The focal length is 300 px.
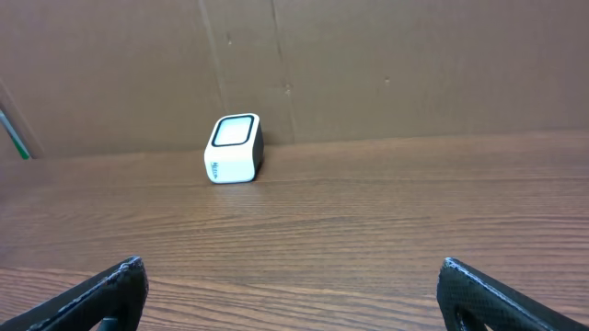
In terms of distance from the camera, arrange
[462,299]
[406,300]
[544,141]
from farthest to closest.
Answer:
[544,141], [406,300], [462,299]

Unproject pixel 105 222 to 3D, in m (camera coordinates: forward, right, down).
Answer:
(0.484, -0.304, 0.094)

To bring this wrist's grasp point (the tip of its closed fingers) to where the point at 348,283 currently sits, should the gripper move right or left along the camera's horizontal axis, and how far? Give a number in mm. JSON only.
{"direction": "right", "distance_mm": 58}

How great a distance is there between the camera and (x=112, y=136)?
2.564ft

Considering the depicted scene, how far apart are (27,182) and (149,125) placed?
0.307 metres

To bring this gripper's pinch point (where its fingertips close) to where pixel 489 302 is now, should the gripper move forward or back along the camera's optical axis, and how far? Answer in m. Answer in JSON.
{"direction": "back", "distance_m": 0.024}

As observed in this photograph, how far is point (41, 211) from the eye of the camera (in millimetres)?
553

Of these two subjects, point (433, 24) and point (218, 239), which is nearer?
point (218, 239)

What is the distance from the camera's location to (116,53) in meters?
0.664

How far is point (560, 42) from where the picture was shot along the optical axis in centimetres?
46.9

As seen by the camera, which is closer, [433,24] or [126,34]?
[433,24]

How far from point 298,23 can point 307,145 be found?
238mm

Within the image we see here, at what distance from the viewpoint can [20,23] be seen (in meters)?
0.689

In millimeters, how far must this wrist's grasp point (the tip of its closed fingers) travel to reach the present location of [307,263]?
255

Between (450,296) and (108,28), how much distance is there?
0.784 metres

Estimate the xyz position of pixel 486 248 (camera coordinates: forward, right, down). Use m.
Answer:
(0.316, 0.208, 0.090)

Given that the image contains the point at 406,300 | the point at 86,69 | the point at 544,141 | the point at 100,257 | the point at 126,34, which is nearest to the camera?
the point at 406,300

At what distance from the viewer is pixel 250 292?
0.312 m

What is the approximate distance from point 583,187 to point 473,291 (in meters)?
0.446

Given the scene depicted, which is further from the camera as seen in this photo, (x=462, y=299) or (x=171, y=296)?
(x=171, y=296)

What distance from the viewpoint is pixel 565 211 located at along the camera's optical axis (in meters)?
0.346

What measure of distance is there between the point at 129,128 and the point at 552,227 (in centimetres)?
84.0

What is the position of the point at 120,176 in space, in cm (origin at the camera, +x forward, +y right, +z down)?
(64.3, -37.2, 2.5)

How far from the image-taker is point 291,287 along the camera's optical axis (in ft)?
1.018

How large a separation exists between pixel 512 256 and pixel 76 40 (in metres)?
0.890

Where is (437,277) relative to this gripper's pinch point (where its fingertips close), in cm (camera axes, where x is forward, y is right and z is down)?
(19.9, 14.4, 7.7)

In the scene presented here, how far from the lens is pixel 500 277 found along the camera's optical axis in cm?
28.3
